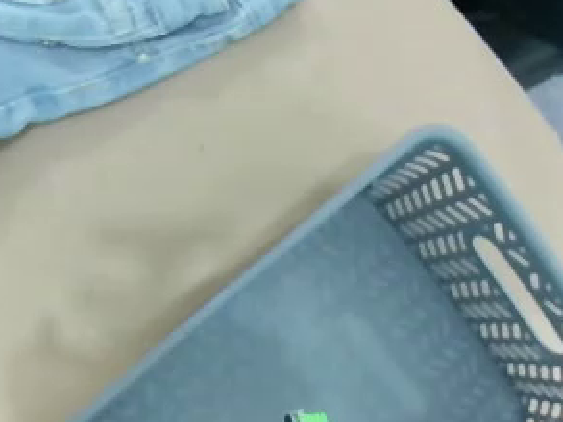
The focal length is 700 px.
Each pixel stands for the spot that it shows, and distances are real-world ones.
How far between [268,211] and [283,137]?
48mm

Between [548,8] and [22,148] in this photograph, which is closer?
[22,148]

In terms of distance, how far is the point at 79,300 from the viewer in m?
0.396

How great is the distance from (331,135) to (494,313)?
0.492 feet

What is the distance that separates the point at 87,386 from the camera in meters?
0.391

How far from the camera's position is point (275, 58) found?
0.441m

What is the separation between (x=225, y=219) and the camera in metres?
0.421

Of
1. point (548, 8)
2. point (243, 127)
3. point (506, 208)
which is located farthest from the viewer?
point (548, 8)

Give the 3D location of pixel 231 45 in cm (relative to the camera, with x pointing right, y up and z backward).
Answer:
(-3.0, 10.6, -43.5)

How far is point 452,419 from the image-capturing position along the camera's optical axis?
0.432 m

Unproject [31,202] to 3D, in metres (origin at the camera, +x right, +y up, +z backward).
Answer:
(-0.148, 0.007, -0.397)

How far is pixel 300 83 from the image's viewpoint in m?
0.442

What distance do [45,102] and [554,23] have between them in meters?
0.424

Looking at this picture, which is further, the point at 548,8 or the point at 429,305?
the point at 548,8

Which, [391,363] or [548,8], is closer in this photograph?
[391,363]

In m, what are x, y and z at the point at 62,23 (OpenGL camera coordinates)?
(-0.122, 0.108, -0.374)

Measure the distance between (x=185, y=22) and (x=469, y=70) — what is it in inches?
7.88

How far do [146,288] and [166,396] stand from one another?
0.213ft

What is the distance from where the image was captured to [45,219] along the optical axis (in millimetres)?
397

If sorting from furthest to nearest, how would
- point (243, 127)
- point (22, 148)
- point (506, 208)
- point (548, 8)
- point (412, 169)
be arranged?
1. point (548, 8)
2. point (243, 127)
3. point (22, 148)
4. point (412, 169)
5. point (506, 208)

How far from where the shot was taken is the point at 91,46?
0.388m

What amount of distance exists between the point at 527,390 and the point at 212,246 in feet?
0.739

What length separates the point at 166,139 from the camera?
0.419 meters
